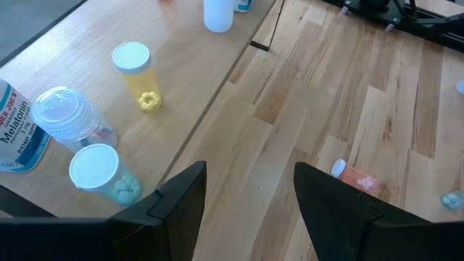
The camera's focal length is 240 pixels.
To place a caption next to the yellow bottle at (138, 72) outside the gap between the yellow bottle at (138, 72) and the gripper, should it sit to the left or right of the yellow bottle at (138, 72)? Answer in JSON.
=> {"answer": "left"}
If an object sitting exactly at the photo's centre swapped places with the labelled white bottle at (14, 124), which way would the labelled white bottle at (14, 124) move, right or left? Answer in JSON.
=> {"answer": "right"}
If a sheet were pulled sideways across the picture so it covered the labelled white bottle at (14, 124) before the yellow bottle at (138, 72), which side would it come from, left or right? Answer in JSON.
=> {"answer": "left"}
